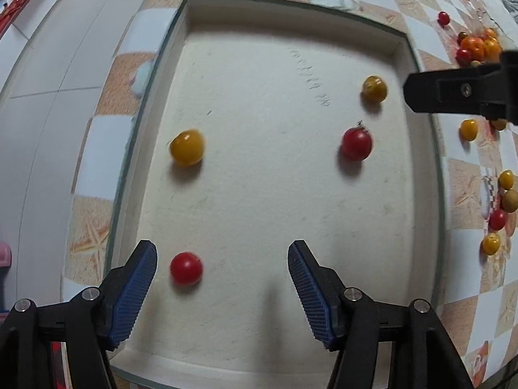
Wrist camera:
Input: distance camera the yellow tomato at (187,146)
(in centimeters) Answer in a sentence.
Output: The camera is separated from the yellow tomato at (187,146) by 14.9 centimeters.
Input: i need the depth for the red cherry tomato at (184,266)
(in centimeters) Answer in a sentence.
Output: Looking through the camera, the red cherry tomato at (184,266) is about 13.6 centimeters away.
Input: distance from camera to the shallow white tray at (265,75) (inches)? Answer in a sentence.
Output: In camera coordinates, the shallow white tray at (265,75) has a depth of 7.1 inches.
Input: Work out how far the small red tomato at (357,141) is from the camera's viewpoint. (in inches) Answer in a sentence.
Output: Seen from the camera, the small red tomato at (357,141) lies at a depth of 5.7 inches.
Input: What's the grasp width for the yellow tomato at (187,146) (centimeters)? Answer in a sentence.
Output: A gripper closing on the yellow tomato at (187,146) needs an opening of about 2.2 centimeters.
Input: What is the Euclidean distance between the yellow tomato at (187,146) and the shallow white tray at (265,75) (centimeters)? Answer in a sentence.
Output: The 3D distance between the yellow tomato at (187,146) and the shallow white tray at (265,75) comes to 8.8 centimeters.
